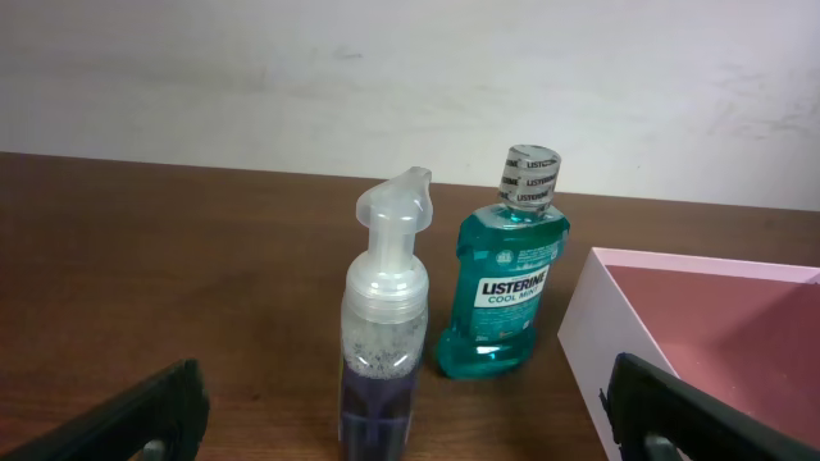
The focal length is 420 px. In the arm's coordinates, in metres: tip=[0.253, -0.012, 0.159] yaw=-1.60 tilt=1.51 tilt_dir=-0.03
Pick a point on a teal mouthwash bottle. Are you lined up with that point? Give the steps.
Teal mouthwash bottle: at (505, 288)
Where the gripper would land if it went straight down: below the picture
Error right in the picture ≈ 0.069 m
Error up in the picture ≈ 0.149 m
Picture right, in the arm's axes = (cos(yaw), sin(yaw)) = (cos(-1.60), sin(-1.60)) = (-0.029, -1.000)
Picture up, in the arm's axes = (-sin(yaw), cos(yaw)) = (1.000, -0.029)
Move = error right × picture right + error up × picture up = 0.069 × (-0.029, -1.000) + 0.149 × (1.000, -0.029) = (0.147, -0.073) m
New position = tip + move = (0.253, -0.012) + (0.147, -0.073) = (0.400, -0.085) m
Length of the move = √(0.147² + (-0.073)²) = 0.164 m
Lined up (within 0.02 m)? 0.164 ≥ 0.02, so no
